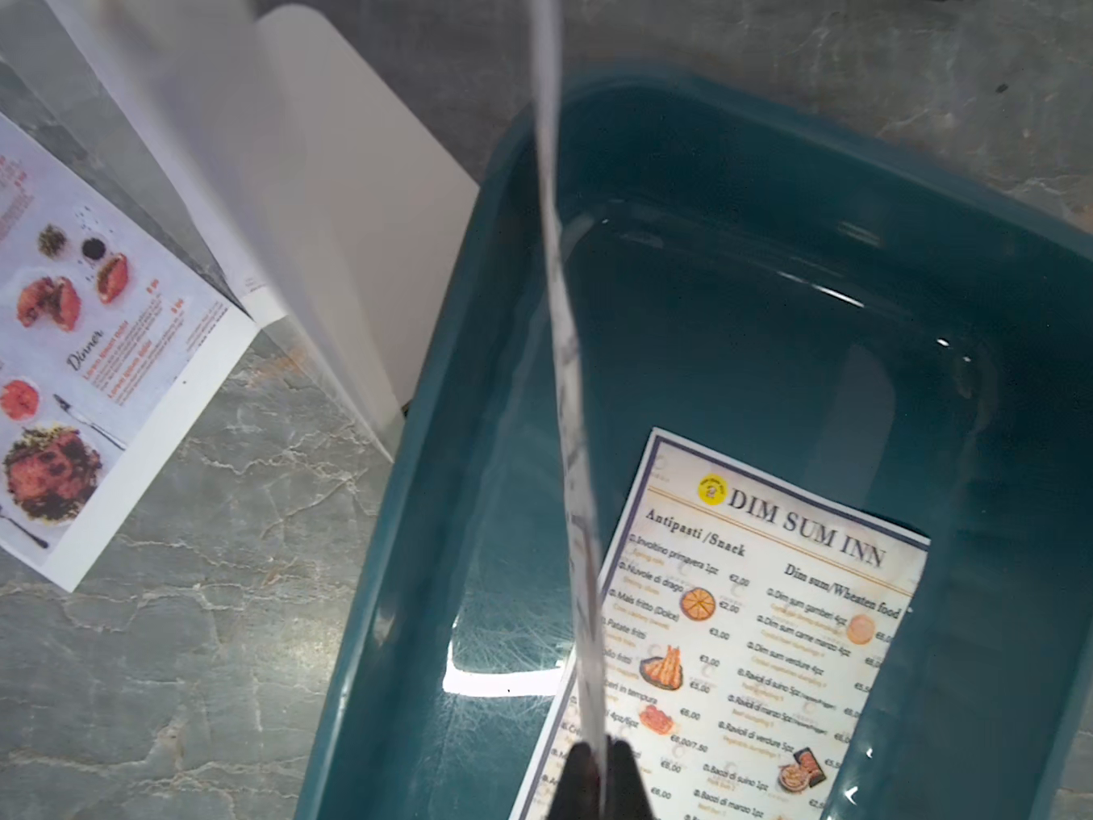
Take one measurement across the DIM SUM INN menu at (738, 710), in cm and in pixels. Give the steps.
True size ≈ 12.1 cm
Endpoints: (607, 659), (844, 753)
Size in pixels = √((844 - 607)² + (753 - 659)²) = 255 px
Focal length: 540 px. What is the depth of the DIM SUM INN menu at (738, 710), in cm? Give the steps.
Depth = focal length × true size / size in pixels = 540 × 12.1 / 255 = 25.6 cm
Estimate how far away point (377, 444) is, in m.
0.24
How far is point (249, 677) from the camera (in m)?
0.25
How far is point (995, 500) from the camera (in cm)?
24.8
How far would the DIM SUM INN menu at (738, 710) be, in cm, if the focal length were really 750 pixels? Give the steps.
Depth = focal length × true size / size in pixels = 750 × 12.1 / 255 = 35.6 cm
